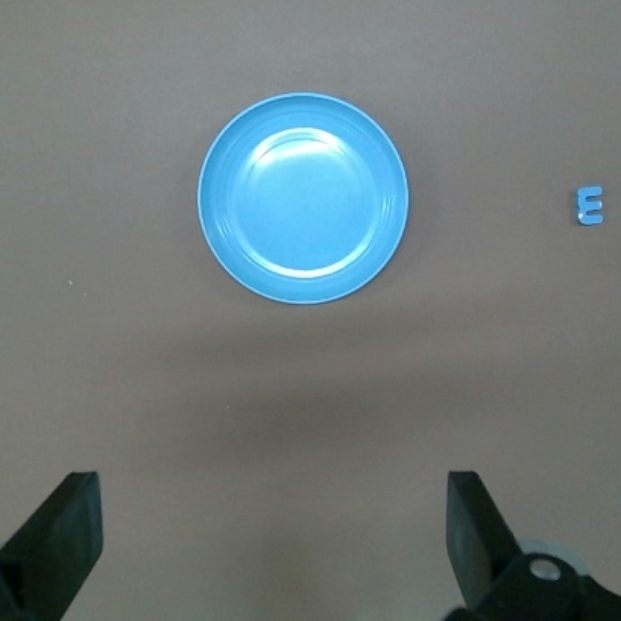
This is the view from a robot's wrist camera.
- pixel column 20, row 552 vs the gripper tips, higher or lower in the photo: lower
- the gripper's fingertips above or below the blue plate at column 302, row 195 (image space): below
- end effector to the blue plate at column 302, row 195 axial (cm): 41
